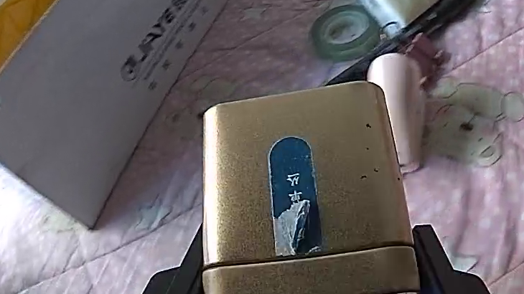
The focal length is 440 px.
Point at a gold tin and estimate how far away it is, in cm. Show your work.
Position in the image: (318, 148)
Edges: (204, 221), (403, 191)
Size in the image = √((403 − 204)² + (221 − 191)²) = 201 px
Real size ≈ 4.4 cm
Depth = focal length × real size / size in the image = 440 × 4.4 / 201 = 9.6 cm
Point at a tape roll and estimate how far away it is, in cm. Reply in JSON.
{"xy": [346, 32], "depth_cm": 30.3}
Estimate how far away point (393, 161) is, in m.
0.097
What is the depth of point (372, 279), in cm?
8.4
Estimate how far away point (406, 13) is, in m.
0.271
